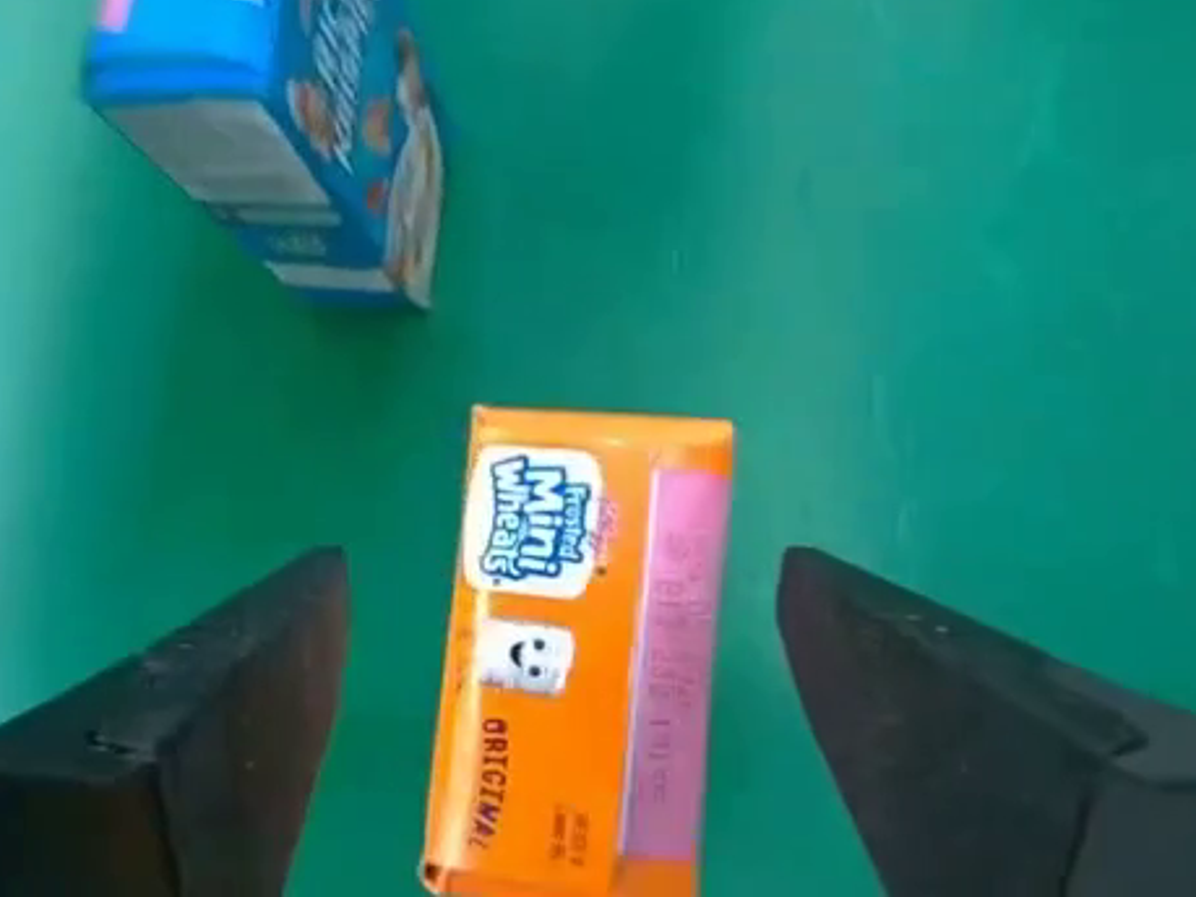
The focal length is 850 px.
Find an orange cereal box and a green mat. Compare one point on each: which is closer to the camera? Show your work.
Orange cereal box: pixel (579, 650), depth ≈ 11.9 cm
Green mat: pixel (900, 246), depth ≈ 24.9 cm
Depths: 11.9 < 24.9
Answer: orange cereal box
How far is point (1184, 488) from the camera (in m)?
0.221
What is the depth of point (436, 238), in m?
0.276
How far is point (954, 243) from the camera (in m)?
0.247
